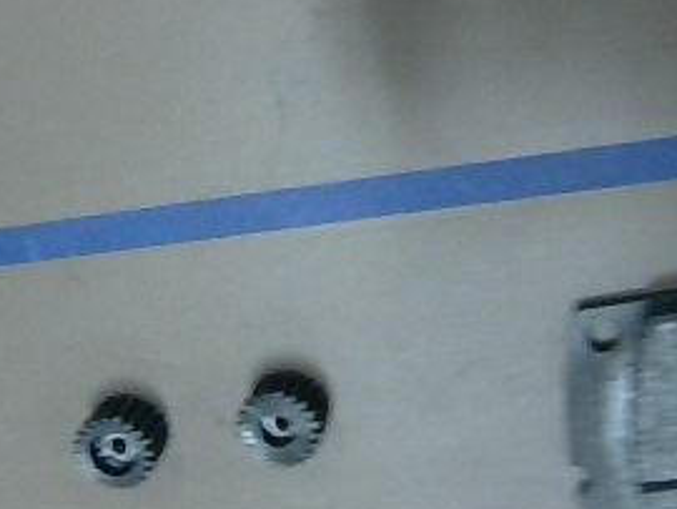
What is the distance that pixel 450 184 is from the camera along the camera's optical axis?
267 millimetres

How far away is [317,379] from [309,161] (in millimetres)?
58

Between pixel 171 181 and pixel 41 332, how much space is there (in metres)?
0.058

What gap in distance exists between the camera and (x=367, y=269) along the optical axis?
0.281m

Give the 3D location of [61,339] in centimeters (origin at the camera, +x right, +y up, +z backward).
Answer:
(-7.1, -2.1, -30.7)

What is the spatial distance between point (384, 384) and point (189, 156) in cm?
7.4

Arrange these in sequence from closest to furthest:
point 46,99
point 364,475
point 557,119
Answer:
point 557,119
point 46,99
point 364,475

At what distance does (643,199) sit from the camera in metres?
0.259

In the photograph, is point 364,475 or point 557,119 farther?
point 364,475

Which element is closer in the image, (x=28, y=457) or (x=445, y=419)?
(x=445, y=419)

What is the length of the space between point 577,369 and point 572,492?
0.121ft

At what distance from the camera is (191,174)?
0.918ft

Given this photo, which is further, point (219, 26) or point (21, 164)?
point (21, 164)

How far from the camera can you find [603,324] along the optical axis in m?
0.269

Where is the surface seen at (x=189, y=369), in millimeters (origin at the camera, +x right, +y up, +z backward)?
(-38, -29, -302)

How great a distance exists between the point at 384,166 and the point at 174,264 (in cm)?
6.0

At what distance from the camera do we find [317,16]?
25.8 centimetres

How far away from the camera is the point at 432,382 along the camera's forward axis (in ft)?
0.950

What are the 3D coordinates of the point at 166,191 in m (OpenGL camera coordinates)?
(-0.041, 0.015, -0.283)

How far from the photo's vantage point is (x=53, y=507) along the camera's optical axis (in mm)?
329

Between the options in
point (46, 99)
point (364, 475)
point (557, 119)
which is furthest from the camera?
point (364, 475)

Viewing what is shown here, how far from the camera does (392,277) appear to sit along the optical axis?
280mm
